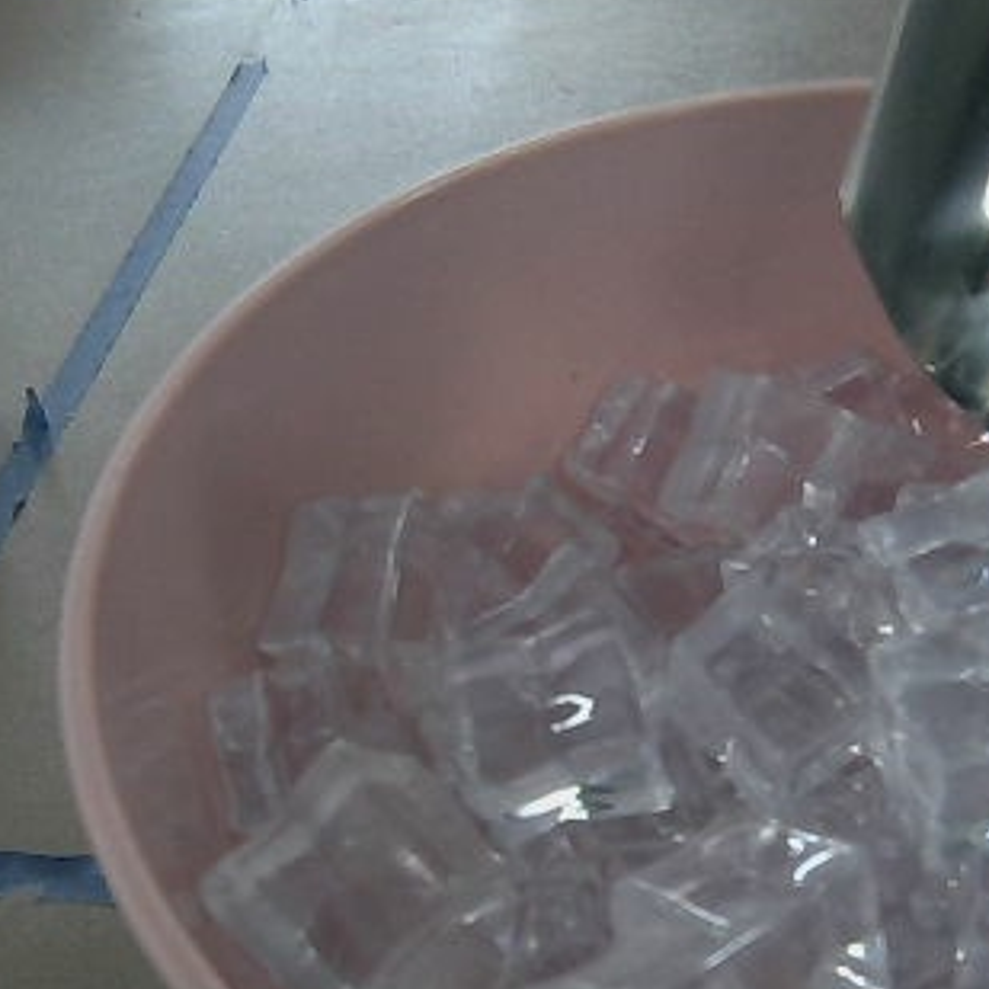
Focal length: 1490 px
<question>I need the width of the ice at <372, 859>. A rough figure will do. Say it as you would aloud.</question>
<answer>Three centimetres</answer>
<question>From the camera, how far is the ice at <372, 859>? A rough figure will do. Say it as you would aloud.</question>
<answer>Seventeen centimetres</answer>
